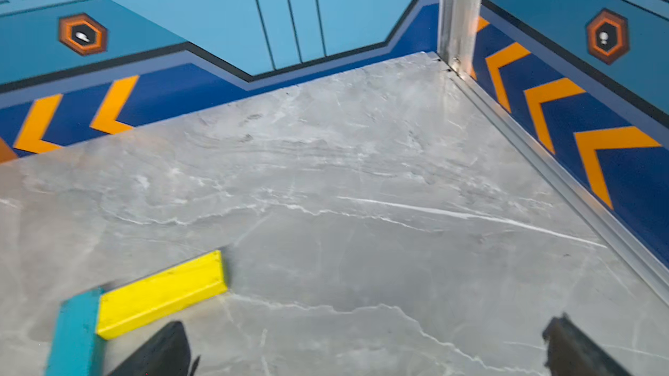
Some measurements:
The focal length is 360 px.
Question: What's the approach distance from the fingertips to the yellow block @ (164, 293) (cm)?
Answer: 13.4 centimetres more.

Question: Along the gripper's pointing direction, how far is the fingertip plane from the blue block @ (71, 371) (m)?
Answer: Around 0.086 metres to go.

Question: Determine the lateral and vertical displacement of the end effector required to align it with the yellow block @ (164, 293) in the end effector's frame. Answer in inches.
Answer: Shift 6.3 inches to the left and 5.4 inches down.

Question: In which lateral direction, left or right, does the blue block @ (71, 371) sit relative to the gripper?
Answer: Left, judging by the image.

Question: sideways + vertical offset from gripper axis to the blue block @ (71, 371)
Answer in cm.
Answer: To line the gripper up with the blue block @ (71, 371) in its own frame, it should move 20.2 centimetres to the left and 15.4 centimetres down.

